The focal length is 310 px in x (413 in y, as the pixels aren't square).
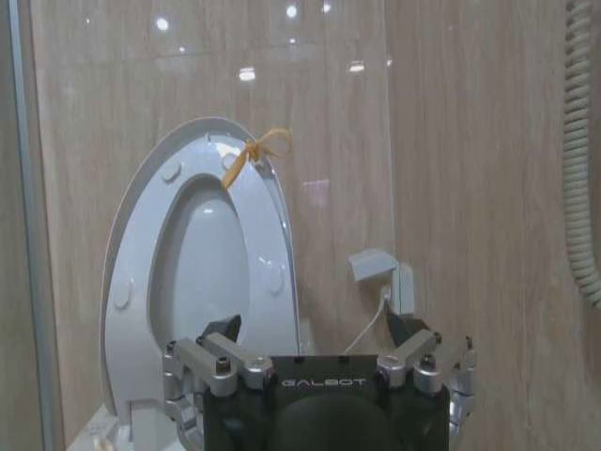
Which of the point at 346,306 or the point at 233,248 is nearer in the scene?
the point at 233,248

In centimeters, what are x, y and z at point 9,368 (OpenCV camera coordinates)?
(-84.6, 30.5, 87.4)

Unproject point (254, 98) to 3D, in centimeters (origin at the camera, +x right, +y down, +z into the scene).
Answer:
(-15.2, -30.4, 94.8)

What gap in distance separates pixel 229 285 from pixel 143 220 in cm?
20.6

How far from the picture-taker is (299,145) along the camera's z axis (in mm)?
963

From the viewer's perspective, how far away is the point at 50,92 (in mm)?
936

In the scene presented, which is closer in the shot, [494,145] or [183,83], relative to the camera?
[494,145]

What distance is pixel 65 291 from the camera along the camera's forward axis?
95.9cm

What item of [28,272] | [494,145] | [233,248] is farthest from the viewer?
[28,272]

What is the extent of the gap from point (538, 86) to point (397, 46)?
1.762ft

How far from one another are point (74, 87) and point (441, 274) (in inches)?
43.96

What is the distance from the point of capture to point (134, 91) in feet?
3.073

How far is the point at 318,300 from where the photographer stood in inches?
38.42

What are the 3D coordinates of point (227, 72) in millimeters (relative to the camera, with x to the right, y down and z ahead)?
(-232, -360, 940)

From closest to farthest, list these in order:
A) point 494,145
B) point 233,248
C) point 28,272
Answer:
point 494,145, point 233,248, point 28,272

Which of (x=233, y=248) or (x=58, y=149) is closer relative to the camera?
(x=233, y=248)

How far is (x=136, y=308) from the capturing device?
0.593 meters

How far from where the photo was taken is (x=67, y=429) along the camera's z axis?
95.1 cm

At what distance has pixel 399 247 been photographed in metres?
0.931

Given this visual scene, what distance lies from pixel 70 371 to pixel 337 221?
3.016ft

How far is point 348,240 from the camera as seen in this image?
979 millimetres

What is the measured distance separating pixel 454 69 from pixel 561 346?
1.279ft

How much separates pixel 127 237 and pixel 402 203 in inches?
27.82
